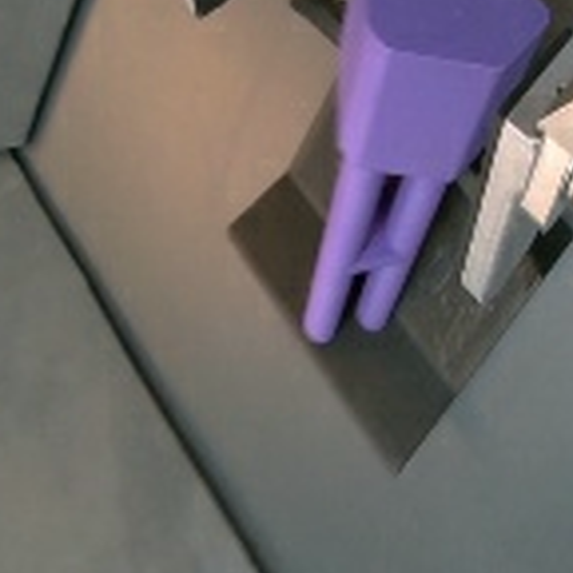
Q1. Guess how far pixel (x=547, y=376) is from the lens. (Unit: millimetres)
A1. 273

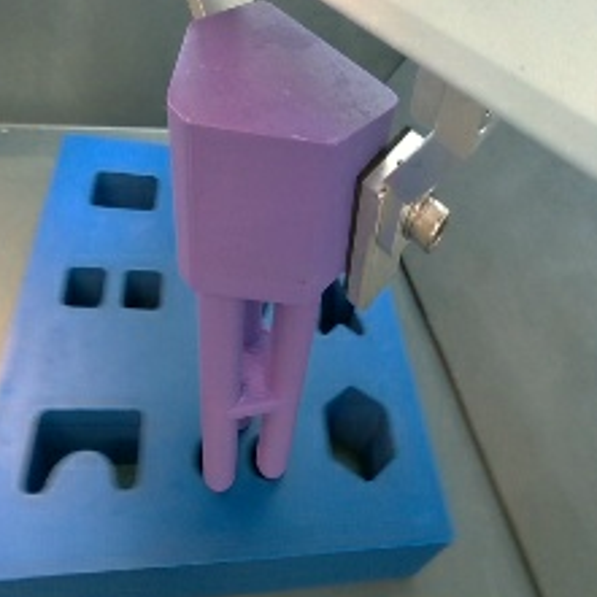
Q2. Guess how far pixel (x=374, y=552) is from the lens. (Unit: millimetres)
A2. 208

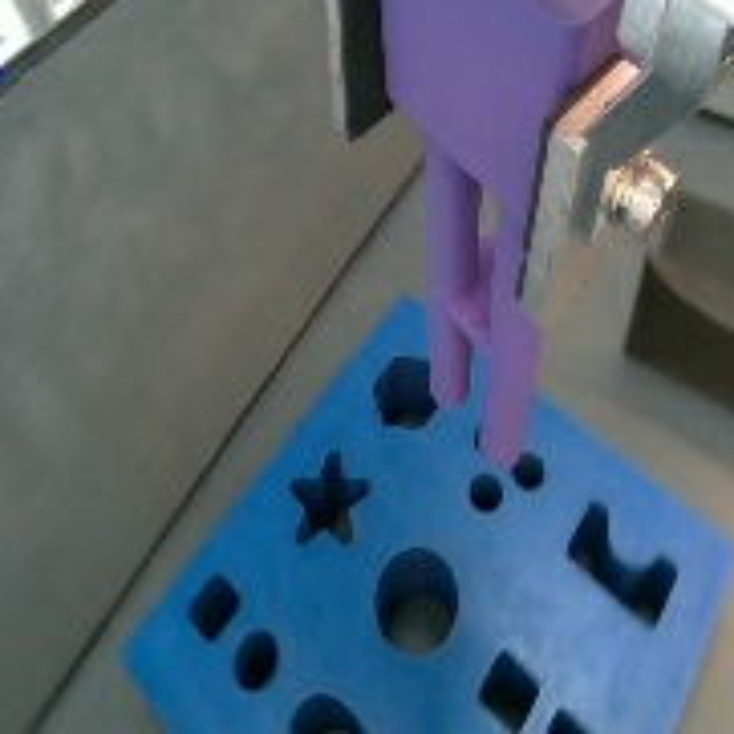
Q3. Guess how far pixel (x=512, y=671) is from the lens. (Unit: millimetres)
A3. 318

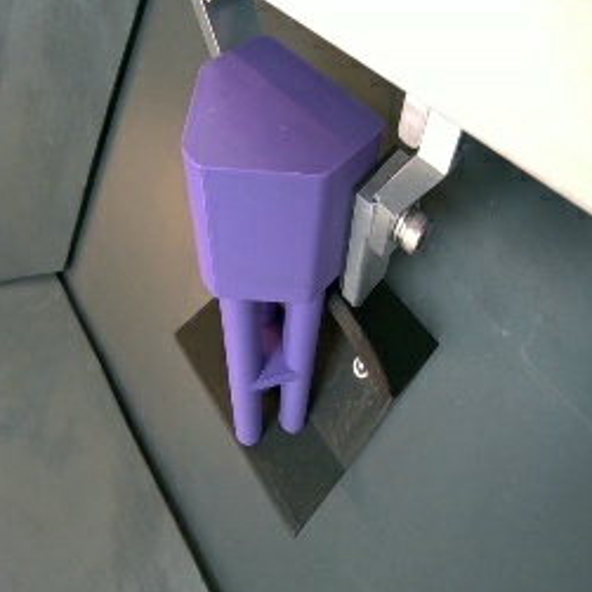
Q4. Guess how far pixel (x=373, y=529) is from the lens. (Unit: millimetres)
A4. 215

